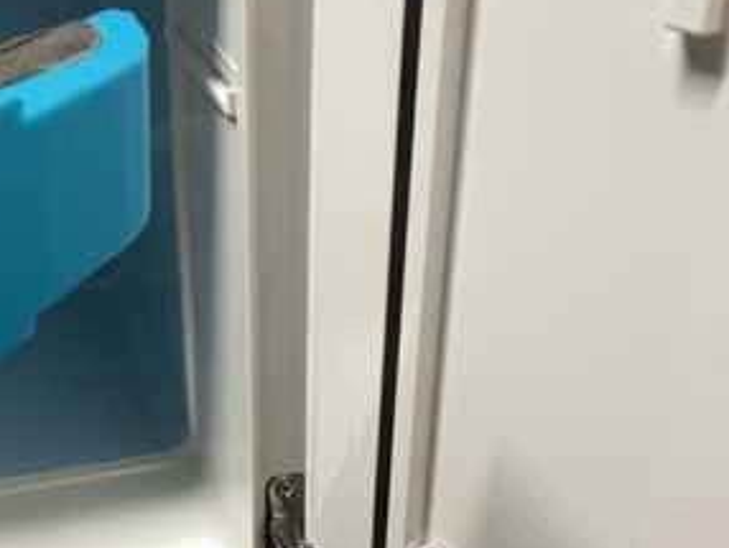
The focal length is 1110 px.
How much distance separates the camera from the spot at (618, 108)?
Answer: 205 mm
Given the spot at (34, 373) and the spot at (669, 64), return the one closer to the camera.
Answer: the spot at (669, 64)
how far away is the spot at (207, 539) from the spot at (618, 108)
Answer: 216 mm
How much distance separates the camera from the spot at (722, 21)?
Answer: 186 mm
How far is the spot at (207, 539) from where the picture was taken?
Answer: 361 mm
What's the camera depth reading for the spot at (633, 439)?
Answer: 227 mm
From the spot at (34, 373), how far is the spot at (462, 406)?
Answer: 235 mm
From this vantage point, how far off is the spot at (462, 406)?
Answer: 260 mm
